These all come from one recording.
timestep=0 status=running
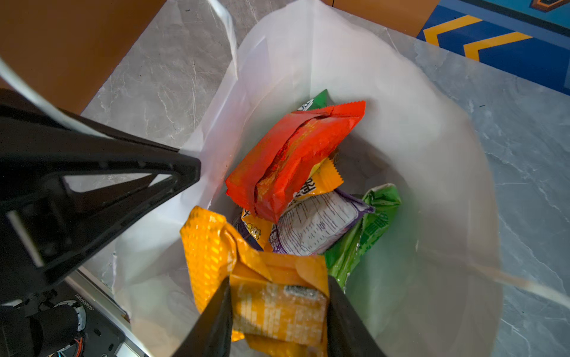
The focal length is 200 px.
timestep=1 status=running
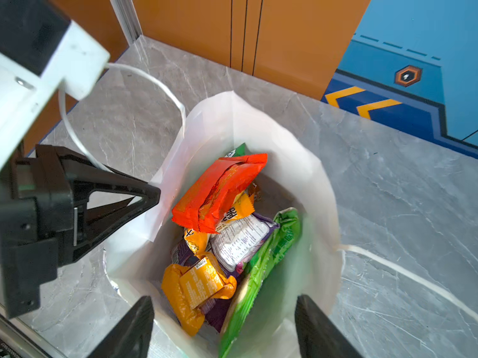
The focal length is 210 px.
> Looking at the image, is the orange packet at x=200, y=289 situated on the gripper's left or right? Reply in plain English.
Going by the photo, left.
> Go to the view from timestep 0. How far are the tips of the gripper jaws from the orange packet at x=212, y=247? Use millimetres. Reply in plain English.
Looks like 35 millimeters.
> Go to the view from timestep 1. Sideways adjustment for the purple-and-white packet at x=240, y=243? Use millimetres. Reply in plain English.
19 millimeters to the right or so.
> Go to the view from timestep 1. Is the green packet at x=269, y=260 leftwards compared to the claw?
no
